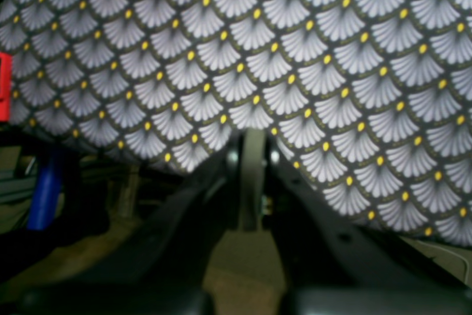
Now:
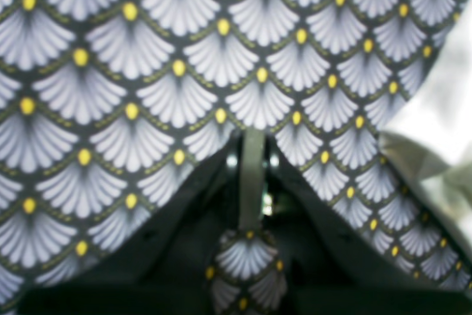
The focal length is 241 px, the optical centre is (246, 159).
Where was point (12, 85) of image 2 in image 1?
out of view
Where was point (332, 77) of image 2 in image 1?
out of view
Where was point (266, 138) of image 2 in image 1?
on the gripper
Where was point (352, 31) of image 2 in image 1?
out of view
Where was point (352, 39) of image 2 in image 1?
out of view
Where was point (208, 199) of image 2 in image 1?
on the gripper
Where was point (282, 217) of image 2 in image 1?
on the gripper
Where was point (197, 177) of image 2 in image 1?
on the gripper
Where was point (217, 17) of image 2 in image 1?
out of view
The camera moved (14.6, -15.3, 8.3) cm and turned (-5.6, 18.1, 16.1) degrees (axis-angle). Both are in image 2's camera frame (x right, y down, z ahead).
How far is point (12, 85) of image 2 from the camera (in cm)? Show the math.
Same point in image 1: out of view, so can't triangulate
Depth by eye ≈ 9.2 cm
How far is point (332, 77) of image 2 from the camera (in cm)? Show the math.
Same point in image 1: out of view, so can't triangulate
Depth by eye ≈ 12.2 cm
